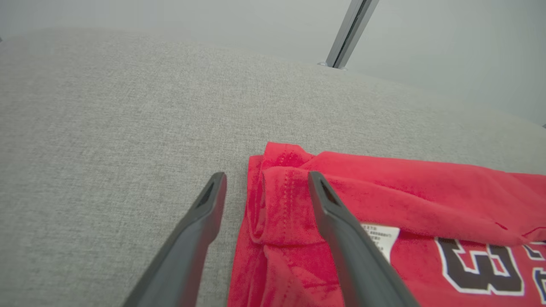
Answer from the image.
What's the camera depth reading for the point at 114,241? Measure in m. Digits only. 0.110
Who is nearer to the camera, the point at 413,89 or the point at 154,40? point at 154,40
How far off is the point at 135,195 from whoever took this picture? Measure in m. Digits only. 0.127
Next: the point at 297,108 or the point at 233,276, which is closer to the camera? point at 233,276
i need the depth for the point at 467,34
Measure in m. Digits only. 0.571
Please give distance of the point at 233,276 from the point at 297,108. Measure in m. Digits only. 0.168
